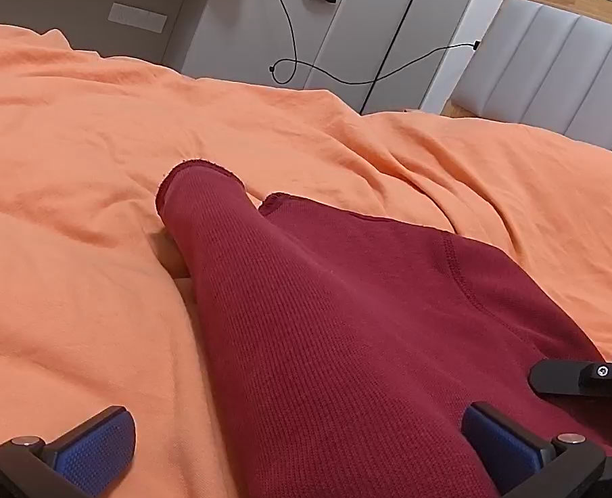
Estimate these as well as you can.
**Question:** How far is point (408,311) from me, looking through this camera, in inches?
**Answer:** 9.3

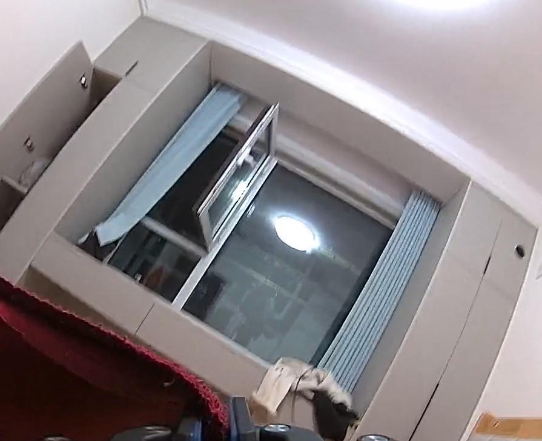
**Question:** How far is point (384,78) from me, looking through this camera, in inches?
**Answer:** 102.9

